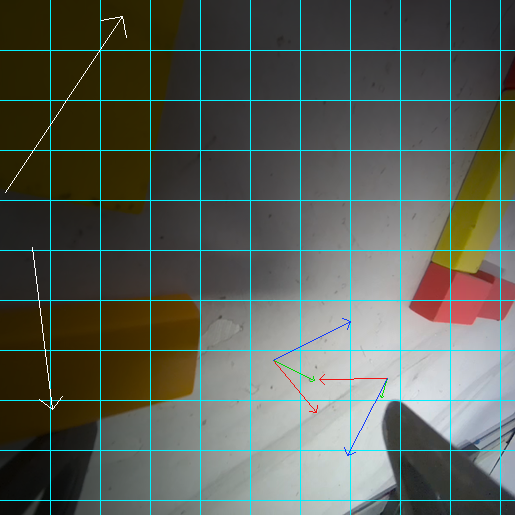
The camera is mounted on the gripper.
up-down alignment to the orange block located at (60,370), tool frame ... up by 32 mm
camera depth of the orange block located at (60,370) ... 71 mm
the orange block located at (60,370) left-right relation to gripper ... left
